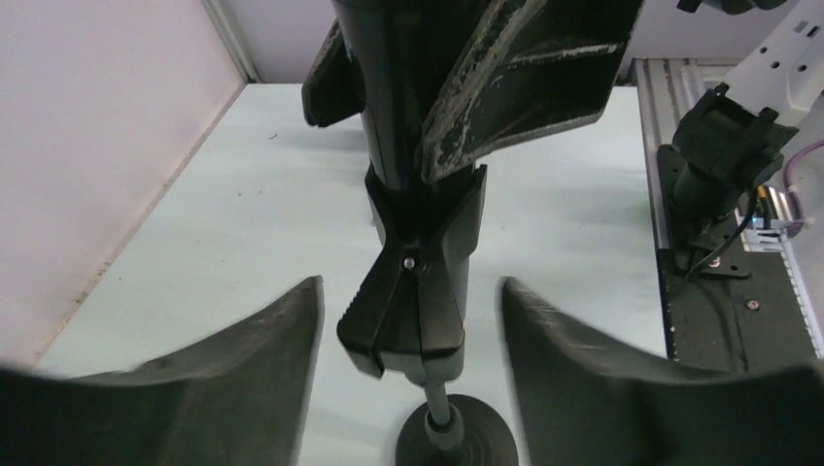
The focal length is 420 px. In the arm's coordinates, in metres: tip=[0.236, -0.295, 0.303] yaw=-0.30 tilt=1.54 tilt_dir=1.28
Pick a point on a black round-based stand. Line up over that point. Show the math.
Black round-based stand: at (496, 442)
Spot straight below the gripper: (410, 286)
Offset right in the picture ≈ 0.024 m
Offset up in the picture ≈ 0.006 m (measured in the arm's xy plane; from this camera angle, the point appears below the landing spot)
Picture right, in the arm's axes = (cos(yaw), sin(yaw)) = (cos(-0.30), sin(-0.30)) = (0.955, -0.296)
Picture up, in the arm's axes = (-sin(yaw), cos(yaw)) = (0.296, 0.955)
Move = offset right * picture right + offset up * picture up = 0.024 * (0.955, -0.296) + 0.006 * (0.296, 0.955) = (0.025, -0.001) m
Target = tip + move = (0.236, -0.295) + (0.025, -0.001) = (0.261, -0.296) m
Length of the move = sqrt(0.025^2 + (-0.001)^2) = 0.025 m
Lined up before the move (within 0.02 m)? 0.025 >= 0.02, so no
